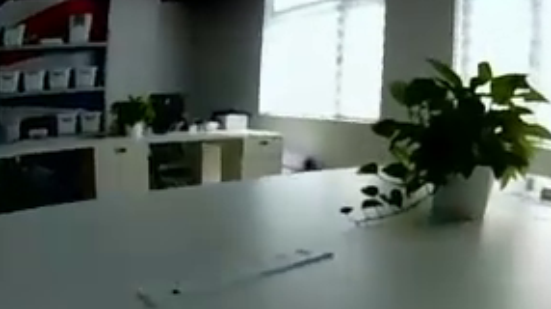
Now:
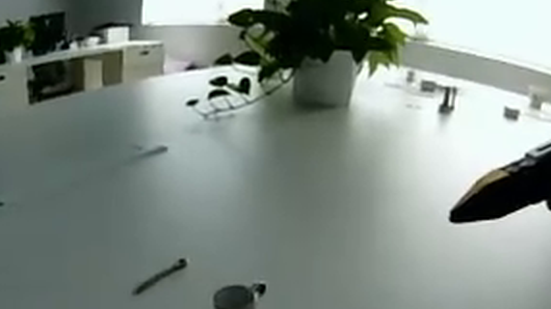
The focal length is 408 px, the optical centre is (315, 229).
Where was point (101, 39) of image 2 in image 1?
[220, 125]
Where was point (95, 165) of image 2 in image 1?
[265, 265]
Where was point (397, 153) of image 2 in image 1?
[538, 269]
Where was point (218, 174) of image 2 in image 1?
[389, 287]
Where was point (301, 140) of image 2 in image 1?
[452, 254]
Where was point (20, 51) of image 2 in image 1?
[140, 126]
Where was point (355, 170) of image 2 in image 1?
[507, 288]
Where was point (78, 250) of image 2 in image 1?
out of view
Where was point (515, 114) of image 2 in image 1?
out of view
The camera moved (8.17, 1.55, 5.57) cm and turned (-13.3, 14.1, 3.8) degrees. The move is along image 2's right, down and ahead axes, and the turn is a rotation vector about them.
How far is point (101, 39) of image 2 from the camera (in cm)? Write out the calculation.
In image 1: (220, 125)
Lens distortion: too large to triangulate
Depth: about 309.2 cm
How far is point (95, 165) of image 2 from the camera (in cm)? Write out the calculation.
In image 1: (265, 265)
Lens distortion: too large to triangulate
Depth: about 47.5 cm
